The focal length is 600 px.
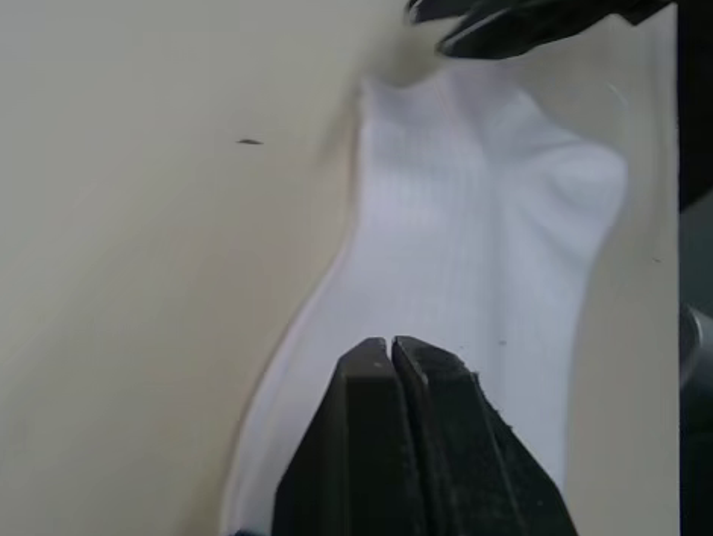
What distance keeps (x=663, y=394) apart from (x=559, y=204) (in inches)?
2.82

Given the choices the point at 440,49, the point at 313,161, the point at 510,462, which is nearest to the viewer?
the point at 510,462

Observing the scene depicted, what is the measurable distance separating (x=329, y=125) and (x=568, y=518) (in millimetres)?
180

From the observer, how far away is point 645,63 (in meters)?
0.302

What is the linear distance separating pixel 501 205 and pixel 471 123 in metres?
0.042

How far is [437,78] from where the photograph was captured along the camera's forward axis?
237 mm

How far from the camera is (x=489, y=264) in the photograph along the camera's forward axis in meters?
0.184

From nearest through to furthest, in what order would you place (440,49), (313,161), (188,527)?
(188,527)
(440,49)
(313,161)

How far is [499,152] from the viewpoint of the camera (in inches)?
8.53

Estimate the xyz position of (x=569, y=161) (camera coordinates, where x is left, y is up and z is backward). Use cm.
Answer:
(-7.7, 3.8, -21.8)

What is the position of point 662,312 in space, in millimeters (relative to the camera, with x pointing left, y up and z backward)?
(-109, -16, -213)

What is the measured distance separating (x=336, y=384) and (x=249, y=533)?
0.071m

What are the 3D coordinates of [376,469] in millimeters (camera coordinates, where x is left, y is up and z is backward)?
(-2, -22, -63)

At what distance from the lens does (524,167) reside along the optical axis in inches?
8.34

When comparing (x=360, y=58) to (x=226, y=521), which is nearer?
(x=226, y=521)

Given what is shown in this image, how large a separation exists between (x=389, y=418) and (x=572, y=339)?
0.138 m

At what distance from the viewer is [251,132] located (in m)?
0.208

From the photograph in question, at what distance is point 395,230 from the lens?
19.0 centimetres

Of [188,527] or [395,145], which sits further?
[395,145]

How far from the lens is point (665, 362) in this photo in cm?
19.8

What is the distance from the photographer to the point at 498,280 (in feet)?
0.599

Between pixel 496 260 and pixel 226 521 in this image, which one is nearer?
pixel 226 521

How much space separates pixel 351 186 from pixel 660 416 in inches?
4.85
